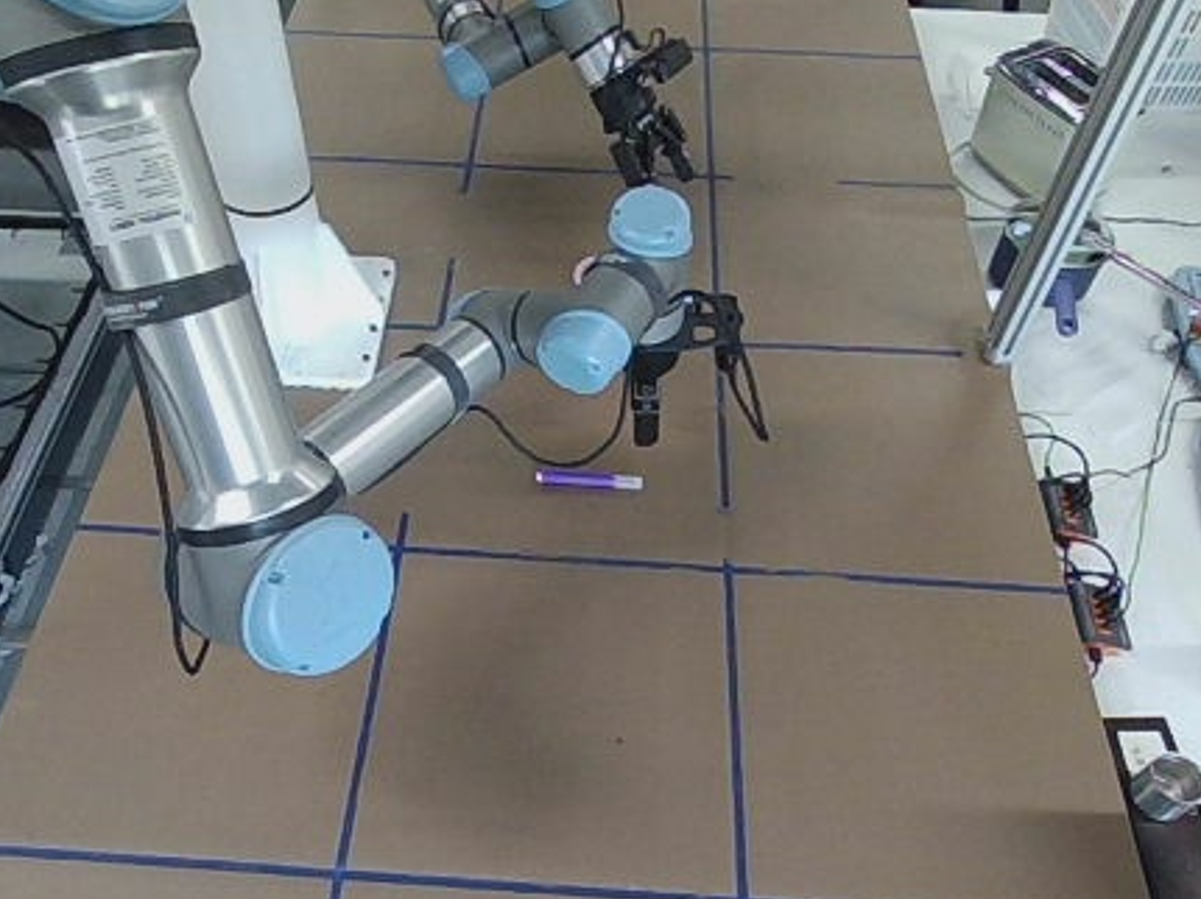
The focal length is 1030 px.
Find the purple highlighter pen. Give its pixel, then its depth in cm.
(610, 481), 131.1 cm
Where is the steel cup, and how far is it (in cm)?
(1168, 788), 108.4 cm
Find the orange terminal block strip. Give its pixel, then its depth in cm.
(1096, 601), 129.3 cm
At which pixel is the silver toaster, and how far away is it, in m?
(1034, 99), 1.744 m
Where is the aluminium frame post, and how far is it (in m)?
(1104, 157), 1.170 m
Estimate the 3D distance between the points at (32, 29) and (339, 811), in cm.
73.4
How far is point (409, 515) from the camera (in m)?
1.288
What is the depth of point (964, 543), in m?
1.262
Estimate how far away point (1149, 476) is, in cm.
146.0
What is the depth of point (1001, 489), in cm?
130.7
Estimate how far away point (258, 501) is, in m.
0.691
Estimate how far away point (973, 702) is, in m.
1.137
